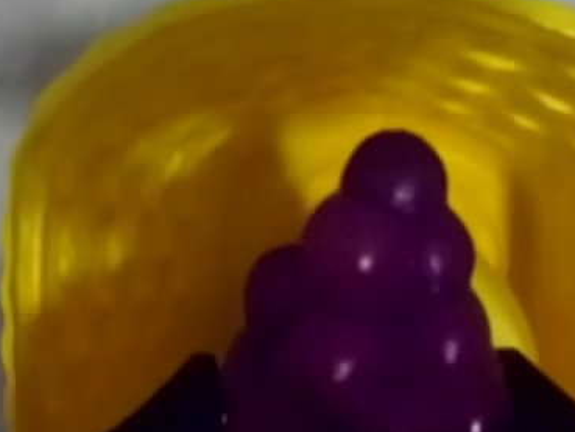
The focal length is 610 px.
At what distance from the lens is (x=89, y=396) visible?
0.604 feet

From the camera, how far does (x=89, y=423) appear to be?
0.602 feet

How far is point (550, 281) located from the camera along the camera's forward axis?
19.8cm

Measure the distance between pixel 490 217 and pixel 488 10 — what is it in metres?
0.09

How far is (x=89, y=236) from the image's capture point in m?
0.18

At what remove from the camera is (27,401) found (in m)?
0.15

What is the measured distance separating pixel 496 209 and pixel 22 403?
170 mm

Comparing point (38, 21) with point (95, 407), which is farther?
point (38, 21)

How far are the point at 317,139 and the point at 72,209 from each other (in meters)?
0.09

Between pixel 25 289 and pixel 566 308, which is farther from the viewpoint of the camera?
pixel 566 308

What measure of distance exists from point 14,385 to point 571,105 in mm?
180

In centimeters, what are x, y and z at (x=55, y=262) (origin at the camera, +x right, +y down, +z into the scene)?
(-6.7, 1.3, 16.5)

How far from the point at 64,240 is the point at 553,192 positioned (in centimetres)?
15.6

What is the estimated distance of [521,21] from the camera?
14.4cm

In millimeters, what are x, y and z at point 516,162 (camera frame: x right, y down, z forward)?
(78, -18, 195)

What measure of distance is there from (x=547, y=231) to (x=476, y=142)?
0.04 metres

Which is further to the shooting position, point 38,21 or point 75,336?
point 38,21

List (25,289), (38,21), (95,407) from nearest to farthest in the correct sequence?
(25,289), (95,407), (38,21)

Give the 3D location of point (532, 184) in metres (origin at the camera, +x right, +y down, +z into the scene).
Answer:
(0.083, -0.011, 0.194)

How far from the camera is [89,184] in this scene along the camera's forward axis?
0.17 metres

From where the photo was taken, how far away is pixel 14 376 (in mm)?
153

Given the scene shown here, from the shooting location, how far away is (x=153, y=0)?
0.26m

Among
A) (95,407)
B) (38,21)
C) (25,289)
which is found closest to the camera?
(25,289)
